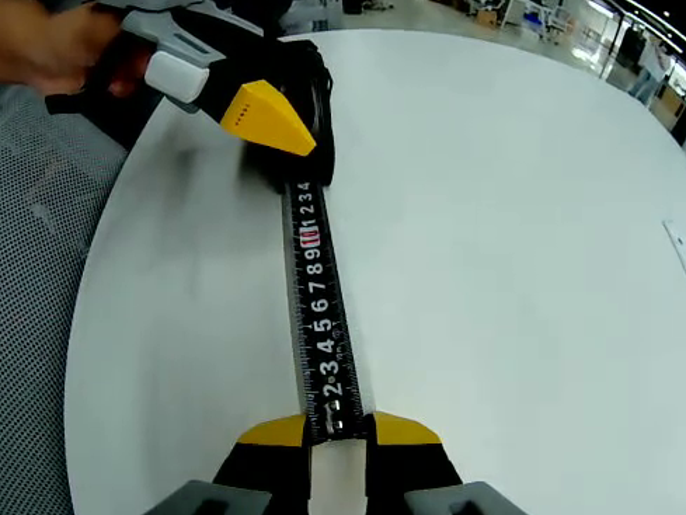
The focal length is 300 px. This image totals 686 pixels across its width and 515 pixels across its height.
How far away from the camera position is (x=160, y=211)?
0.645 ft

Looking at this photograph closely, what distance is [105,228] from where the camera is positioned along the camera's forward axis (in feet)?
0.642

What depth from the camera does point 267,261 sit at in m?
0.168

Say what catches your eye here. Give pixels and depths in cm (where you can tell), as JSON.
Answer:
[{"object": "case", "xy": [302, 107]}, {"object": "blade", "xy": [312, 317], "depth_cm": 12.3}]

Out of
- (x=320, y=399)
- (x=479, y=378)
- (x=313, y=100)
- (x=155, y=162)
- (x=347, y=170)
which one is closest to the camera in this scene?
(x=320, y=399)

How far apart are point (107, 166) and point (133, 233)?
0.134 m

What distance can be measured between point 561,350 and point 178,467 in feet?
0.722

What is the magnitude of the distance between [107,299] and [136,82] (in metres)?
0.152

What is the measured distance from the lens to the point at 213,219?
186mm

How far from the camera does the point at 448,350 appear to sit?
13.6cm

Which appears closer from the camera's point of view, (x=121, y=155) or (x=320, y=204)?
(x=320, y=204)

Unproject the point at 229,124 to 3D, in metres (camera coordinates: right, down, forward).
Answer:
(-0.057, -0.068, 0.133)

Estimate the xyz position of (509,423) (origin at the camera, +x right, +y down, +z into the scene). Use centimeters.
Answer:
(8.4, 8.2, 11.5)

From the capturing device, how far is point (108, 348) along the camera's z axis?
0.463 ft

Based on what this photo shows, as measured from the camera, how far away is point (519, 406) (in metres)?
0.119

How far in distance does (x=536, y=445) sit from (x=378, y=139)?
227 mm

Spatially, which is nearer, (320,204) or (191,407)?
(191,407)

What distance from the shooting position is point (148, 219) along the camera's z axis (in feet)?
0.636
